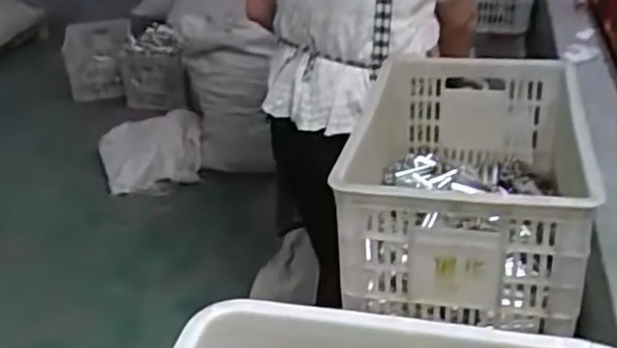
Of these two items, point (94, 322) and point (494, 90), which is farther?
point (94, 322)

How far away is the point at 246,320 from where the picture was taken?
0.581 m

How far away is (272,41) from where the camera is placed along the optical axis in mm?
2540

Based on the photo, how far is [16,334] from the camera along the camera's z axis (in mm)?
2037

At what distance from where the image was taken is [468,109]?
1.272 meters

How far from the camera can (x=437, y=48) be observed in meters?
1.416

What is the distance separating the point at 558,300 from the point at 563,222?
114 mm

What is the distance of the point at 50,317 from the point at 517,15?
6.141 ft

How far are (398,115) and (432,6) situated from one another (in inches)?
8.93

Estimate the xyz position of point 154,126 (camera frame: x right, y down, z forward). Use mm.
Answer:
(-652, -201, 2901)

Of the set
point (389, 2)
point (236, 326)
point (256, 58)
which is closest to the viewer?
point (236, 326)

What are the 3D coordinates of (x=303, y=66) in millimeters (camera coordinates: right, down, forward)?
(-9, -211, 1347)

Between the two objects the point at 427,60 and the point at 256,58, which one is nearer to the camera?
the point at 427,60

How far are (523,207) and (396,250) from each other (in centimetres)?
20.6

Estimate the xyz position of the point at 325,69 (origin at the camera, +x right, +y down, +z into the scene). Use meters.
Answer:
(0.032, -0.202, 1.321)

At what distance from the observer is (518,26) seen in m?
2.481

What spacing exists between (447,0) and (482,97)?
23.3cm

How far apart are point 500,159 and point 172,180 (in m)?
1.796

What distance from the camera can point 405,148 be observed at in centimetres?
133.3

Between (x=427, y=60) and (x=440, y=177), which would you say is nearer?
(x=440, y=177)

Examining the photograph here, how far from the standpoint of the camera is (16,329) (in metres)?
2.064

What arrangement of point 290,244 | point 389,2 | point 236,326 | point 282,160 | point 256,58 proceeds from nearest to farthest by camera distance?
point 236,326
point 389,2
point 282,160
point 290,244
point 256,58

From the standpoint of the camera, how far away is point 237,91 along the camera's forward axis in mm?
2752
